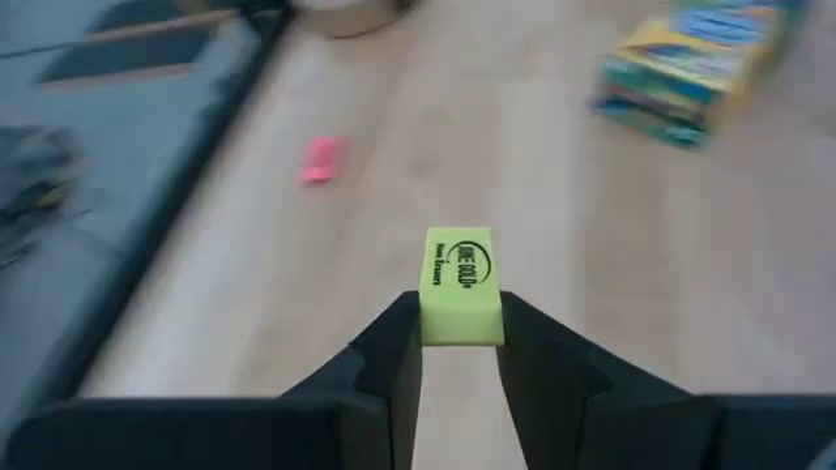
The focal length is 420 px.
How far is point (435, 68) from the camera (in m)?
0.358
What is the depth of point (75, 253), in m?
1.762
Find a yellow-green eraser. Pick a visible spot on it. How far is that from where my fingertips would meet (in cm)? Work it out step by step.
Where the fingertips would meet: pixel (460, 312), depth ≈ 11.0 cm
Yellow-green eraser: pixel (460, 287), depth ≈ 10.5 cm
Ahead = object depth - fingertip depth = 10.5 - 11.0 = -0.5 cm
Right of the fingertips ≈ 0.0 cm
Down from the fingertips ≈ -0.7 cm
Total distance = sqrt(ahead^2 + right^2 + down^2) = sqrt((-0.5)^2 + 0.0^2 + (-0.7)^2) = 0.9 cm
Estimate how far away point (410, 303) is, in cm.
9.9
